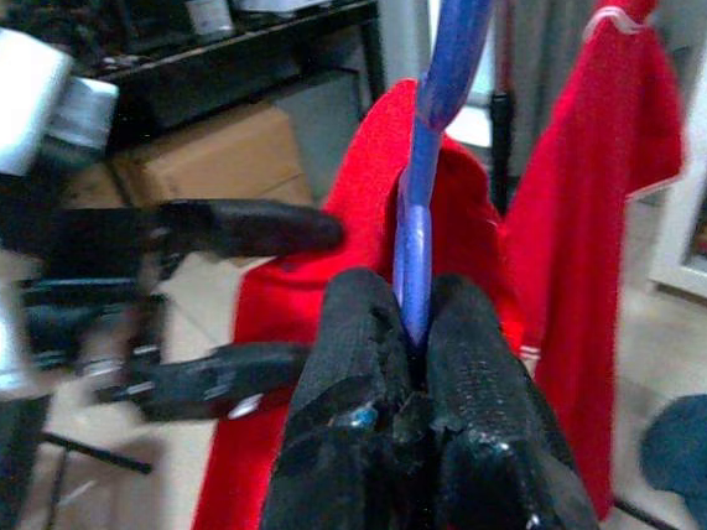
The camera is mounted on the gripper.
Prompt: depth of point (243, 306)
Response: 22.9 centimetres

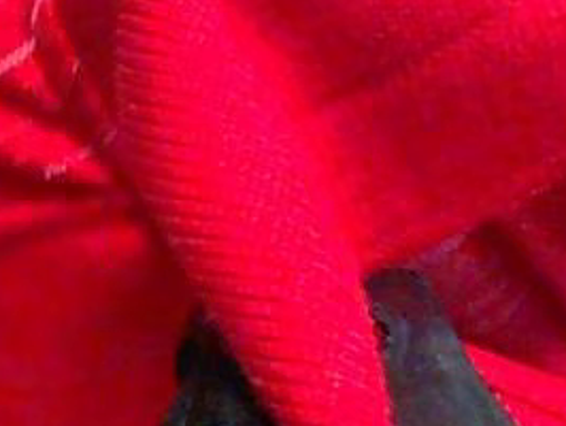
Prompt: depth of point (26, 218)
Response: 10.5 centimetres

